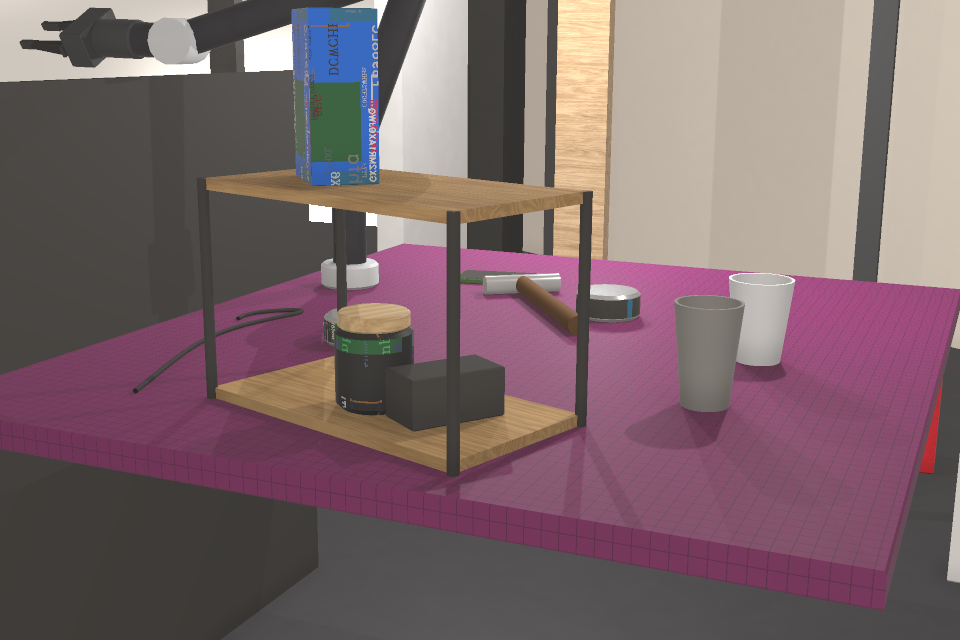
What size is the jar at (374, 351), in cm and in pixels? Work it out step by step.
Physical size ≈ 10.7 cm
Endpoints: (374, 303), (374, 414)
Size in pixels = 414 - 303 = 111 px
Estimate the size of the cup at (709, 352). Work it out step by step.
Physical size ≈ 12.0 cm
Endpoints: (709, 295), (709, 411)
Size in pixels = 411 - 295 = 116 px
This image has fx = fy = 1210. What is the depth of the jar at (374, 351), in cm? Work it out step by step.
Distance from the camera = focal length * physical size / size in pixels = 1210 * 10.7 / 111 = 116.6 cm
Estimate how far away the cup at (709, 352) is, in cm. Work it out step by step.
Distance from the camera = focal length * physical size / size in pixels = 1210 * 12.0 / 116 = 125.2 cm
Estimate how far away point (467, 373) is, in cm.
112.0
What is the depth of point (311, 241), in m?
6.198
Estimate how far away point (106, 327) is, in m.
1.767
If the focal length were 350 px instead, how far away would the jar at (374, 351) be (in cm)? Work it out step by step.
Distance from the camera = focal length * physical size / size in pixels = 350 * 10.7 / 111 = 33.7 cm
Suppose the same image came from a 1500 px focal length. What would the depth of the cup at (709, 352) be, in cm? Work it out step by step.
Distance from the camera = focal length * physical size / size in pixels = 1500 * 12.0 / 116 = 155.2 cm
